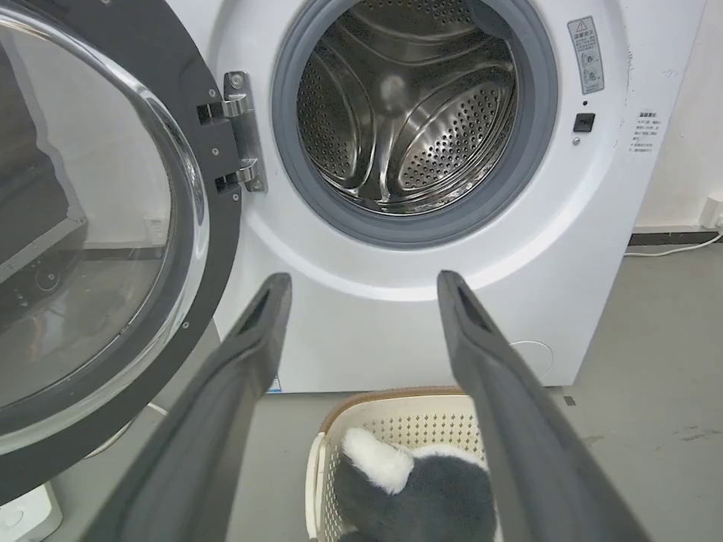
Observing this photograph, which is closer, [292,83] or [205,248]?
[205,248]

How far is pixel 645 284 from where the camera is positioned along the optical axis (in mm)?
924

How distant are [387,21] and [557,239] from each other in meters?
0.49

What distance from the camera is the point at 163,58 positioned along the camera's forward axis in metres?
0.31

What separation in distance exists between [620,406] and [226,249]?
0.71 metres

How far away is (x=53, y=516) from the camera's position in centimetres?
51.6

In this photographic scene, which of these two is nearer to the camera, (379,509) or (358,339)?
(379,509)

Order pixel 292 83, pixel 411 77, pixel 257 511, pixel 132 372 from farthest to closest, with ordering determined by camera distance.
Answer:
pixel 411 77
pixel 257 511
pixel 292 83
pixel 132 372

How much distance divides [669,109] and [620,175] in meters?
0.09

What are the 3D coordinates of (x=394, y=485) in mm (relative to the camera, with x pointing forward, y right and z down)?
(433, 38, 253)

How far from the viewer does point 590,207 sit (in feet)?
1.50

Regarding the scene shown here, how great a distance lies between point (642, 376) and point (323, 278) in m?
0.65

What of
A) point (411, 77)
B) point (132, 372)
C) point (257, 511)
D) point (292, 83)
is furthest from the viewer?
point (411, 77)

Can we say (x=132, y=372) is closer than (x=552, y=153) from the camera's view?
Yes

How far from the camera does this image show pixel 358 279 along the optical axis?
1.790ft

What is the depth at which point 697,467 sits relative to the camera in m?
0.54

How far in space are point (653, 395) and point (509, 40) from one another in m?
0.67

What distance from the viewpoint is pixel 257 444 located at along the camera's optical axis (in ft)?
2.01

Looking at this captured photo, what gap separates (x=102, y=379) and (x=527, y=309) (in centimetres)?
52.4

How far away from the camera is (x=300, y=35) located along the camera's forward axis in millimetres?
385

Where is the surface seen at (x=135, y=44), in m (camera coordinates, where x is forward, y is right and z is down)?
(0.290, -0.183, -0.183)

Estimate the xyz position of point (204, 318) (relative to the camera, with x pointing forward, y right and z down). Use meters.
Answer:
(0.431, -0.181, 0.055)

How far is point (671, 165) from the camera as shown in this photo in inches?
37.09
